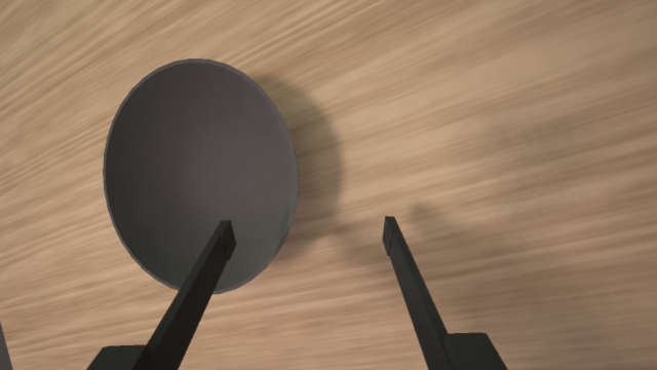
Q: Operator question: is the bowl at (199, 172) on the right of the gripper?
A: no
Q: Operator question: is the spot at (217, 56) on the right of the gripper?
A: no
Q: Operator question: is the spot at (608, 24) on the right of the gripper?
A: yes
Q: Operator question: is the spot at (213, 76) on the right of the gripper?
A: no
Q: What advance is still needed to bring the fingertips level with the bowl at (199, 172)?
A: Looks like 10.6 centimeters.
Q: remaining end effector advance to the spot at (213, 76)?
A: Looks like 9.2 centimeters.
